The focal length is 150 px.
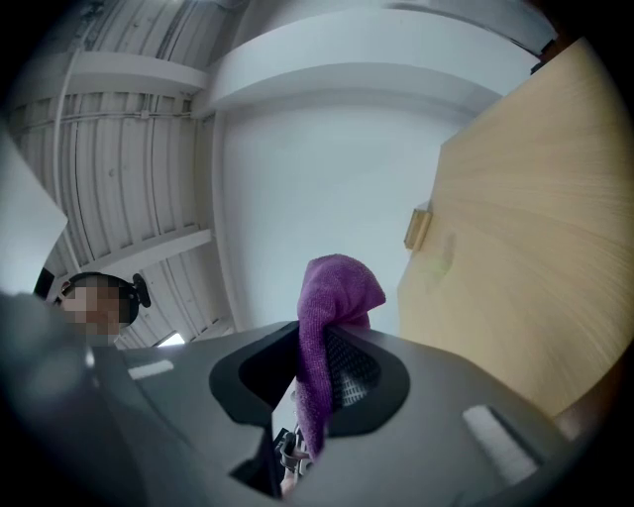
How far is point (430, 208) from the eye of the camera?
69.0 cm

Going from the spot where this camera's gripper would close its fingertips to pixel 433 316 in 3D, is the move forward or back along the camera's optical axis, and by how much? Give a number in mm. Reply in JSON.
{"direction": "forward", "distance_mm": 305}

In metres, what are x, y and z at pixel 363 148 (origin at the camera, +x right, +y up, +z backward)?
(0.284, 0.577, -0.759)

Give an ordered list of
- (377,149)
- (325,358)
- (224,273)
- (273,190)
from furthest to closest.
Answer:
1. (224,273)
2. (273,190)
3. (377,149)
4. (325,358)

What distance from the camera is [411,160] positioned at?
2.236 feet

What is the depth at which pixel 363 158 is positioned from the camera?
0.781 m

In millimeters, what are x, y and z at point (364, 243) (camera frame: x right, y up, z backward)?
(324, 26, -948)

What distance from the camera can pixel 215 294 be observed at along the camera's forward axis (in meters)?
1.787

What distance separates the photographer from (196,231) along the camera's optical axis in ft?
4.391

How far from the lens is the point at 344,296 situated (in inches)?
4.11

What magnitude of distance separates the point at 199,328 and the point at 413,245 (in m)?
2.589

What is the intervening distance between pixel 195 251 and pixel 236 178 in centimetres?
97.4

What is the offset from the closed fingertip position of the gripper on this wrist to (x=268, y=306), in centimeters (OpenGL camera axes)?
(-49.4, -60.4, -145.2)

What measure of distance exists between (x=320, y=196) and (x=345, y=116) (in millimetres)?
529

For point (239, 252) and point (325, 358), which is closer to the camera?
point (325, 358)

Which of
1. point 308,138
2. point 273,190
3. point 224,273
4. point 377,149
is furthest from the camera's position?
point 224,273

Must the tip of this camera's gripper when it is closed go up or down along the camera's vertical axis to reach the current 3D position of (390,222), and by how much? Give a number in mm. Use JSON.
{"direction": "up", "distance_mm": 203}

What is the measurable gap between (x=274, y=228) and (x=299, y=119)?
0.816 metres

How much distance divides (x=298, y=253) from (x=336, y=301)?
107.5 centimetres

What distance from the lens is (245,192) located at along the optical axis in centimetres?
117.4

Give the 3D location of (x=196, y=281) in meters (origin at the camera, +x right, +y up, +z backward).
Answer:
(-1.432, -0.423, -1.532)

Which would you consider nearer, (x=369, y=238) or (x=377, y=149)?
(x=377, y=149)

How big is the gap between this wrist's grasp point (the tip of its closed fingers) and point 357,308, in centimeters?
4.0

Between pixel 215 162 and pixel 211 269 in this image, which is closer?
pixel 215 162

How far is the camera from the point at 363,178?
0.821 m

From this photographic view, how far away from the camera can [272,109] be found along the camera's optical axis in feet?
2.780

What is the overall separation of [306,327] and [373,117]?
104.1 centimetres
